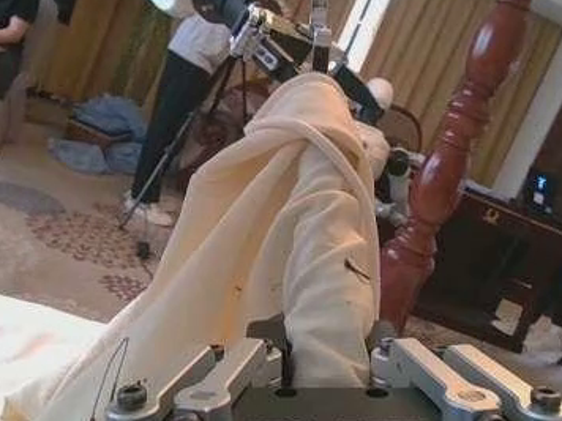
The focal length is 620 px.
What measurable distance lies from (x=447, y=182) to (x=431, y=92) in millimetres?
4260

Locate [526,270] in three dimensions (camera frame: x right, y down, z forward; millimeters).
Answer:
(1425, 346, 3572)

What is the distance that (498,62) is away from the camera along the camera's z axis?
96.0cm

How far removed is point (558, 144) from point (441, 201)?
413.5 cm

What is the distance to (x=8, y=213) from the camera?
106.91 inches

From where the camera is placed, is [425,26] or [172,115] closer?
[172,115]

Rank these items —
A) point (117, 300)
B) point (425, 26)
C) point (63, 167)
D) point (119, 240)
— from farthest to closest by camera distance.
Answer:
point (425, 26) > point (63, 167) > point (119, 240) > point (117, 300)

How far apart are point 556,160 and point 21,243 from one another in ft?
12.739

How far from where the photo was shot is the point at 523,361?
354.9 centimetres

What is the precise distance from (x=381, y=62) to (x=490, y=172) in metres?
1.298

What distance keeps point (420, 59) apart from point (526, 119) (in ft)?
3.287

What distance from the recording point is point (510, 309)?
3.979m

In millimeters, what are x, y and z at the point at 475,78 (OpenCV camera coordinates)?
(310, -212, 972)

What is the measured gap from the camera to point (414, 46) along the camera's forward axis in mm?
4985

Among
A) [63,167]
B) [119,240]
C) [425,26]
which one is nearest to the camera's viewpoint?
[119,240]

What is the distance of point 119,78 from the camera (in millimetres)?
5043

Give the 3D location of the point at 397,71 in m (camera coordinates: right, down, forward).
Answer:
(0.952, -1.144, 5.021)

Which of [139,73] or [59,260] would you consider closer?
[59,260]

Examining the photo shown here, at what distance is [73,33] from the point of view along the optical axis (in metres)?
4.948

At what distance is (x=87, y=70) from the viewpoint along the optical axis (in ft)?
16.487

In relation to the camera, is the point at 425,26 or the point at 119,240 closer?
the point at 119,240

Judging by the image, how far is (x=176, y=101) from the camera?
3267 millimetres

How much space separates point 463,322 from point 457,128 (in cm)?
278.9
